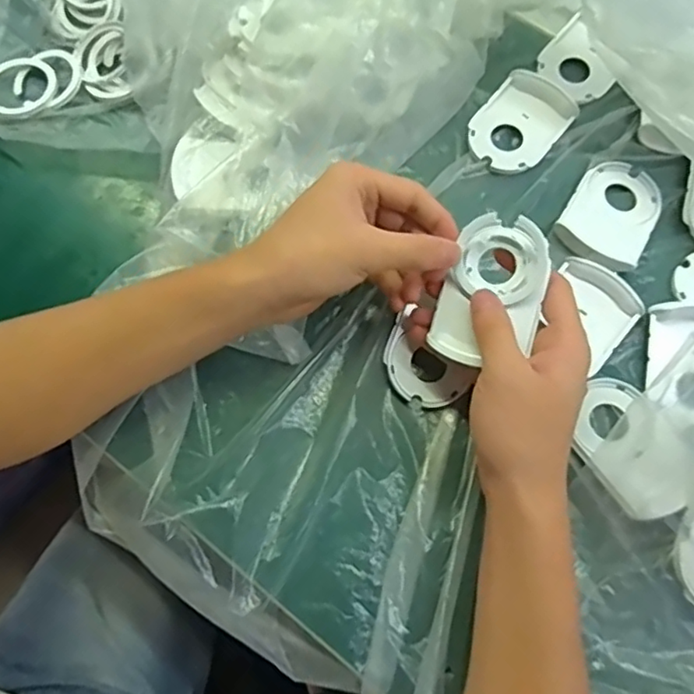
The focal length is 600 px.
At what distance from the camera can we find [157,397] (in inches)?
14.22

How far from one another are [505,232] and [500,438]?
0.120 meters

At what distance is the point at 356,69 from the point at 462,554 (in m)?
0.295

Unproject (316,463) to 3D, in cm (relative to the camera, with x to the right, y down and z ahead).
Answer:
(-1.7, 6.7, 34.8)

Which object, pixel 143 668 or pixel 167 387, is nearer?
pixel 167 387

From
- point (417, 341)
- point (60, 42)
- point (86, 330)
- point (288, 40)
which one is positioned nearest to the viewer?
point (86, 330)

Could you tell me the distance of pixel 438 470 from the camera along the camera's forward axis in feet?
1.172

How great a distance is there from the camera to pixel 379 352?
370mm

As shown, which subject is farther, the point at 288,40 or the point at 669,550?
the point at 288,40

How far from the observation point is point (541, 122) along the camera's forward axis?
43.1 cm

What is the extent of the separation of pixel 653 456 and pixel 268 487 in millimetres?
224

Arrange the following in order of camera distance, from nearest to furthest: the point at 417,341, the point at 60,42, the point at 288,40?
1. the point at 417,341
2. the point at 288,40
3. the point at 60,42

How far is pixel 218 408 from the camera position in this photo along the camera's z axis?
1.202 feet

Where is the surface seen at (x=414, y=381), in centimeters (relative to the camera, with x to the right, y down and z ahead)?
(4.2, 2.1, 37.3)

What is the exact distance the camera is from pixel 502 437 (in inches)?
11.74

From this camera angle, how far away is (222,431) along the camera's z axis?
1.186 feet

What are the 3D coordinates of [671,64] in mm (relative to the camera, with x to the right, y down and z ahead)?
(235, -205, 425)

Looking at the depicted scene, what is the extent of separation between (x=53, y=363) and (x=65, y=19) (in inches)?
12.43

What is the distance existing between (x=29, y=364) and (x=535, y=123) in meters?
0.366

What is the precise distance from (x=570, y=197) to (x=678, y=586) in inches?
9.84

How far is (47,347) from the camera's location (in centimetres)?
31.3

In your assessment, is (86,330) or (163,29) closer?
(86,330)

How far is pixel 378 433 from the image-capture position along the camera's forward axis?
0.361 meters
